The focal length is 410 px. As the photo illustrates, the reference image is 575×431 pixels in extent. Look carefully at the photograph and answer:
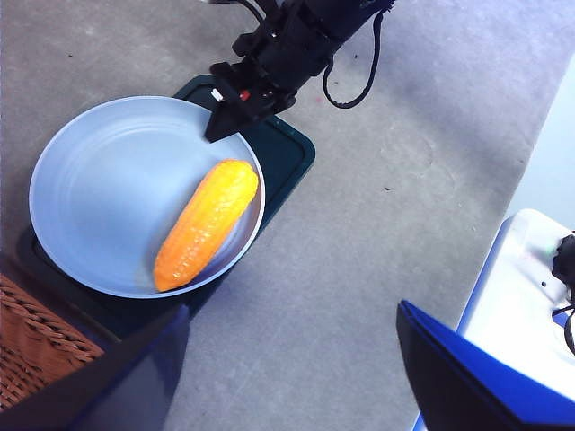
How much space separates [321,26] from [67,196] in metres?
0.262

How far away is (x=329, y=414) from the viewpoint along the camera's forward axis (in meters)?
0.350

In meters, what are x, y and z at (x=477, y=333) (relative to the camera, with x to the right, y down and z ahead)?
(0.180, 0.116, 0.404)

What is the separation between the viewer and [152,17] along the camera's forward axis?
0.491 metres

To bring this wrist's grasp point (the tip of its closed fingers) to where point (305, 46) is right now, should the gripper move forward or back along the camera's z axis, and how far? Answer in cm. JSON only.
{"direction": "forward", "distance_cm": 20.3}

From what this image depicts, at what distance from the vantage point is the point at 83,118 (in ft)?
1.230

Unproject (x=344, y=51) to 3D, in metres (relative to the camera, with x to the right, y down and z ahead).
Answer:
(0.064, -0.211, 0.524)

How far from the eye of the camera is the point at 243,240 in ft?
1.208

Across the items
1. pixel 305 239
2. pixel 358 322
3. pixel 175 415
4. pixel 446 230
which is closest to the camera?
pixel 175 415

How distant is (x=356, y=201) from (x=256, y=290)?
0.478 feet

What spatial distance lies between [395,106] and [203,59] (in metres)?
0.237

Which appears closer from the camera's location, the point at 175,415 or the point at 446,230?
the point at 175,415

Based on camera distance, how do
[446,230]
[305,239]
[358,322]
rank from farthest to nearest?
[446,230], [305,239], [358,322]

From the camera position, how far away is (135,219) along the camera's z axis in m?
0.380

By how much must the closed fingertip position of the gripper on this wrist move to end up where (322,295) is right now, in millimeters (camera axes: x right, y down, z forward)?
(27, 47, 268)

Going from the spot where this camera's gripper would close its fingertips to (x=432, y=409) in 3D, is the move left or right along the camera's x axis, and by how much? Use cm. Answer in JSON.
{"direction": "right", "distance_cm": 3.2}

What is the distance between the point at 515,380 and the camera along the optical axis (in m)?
0.078

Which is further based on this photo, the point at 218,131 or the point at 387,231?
the point at 387,231

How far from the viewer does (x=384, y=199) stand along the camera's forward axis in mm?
447

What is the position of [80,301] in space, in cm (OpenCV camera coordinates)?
(-18.1, 7.2, 34.8)

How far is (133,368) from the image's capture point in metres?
0.088

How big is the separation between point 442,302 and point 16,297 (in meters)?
0.367

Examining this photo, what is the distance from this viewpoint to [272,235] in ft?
1.334

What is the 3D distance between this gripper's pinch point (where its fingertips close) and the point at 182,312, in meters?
0.033

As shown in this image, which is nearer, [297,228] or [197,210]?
[197,210]

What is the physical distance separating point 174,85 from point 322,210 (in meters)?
0.217

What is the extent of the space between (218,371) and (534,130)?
18.82 inches
